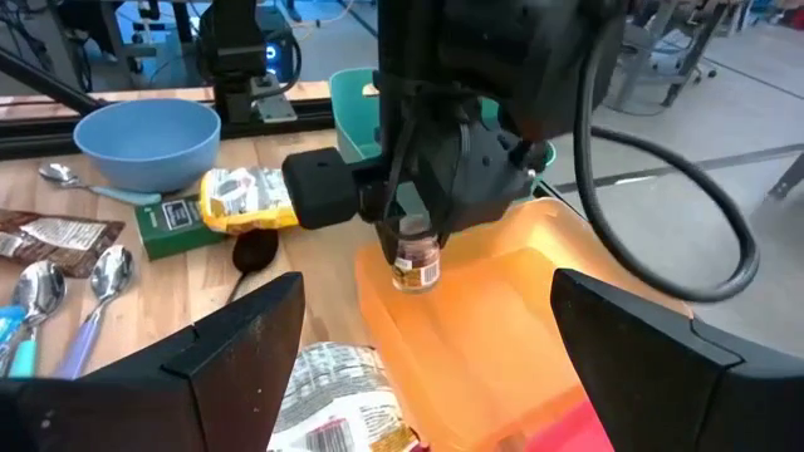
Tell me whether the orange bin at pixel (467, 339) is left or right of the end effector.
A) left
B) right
B
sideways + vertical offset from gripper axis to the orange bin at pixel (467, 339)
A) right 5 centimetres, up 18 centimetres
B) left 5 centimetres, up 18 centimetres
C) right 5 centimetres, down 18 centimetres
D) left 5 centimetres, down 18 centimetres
C
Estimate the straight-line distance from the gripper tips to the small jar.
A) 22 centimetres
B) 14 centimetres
A
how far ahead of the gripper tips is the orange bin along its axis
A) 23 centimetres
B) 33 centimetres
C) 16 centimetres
A
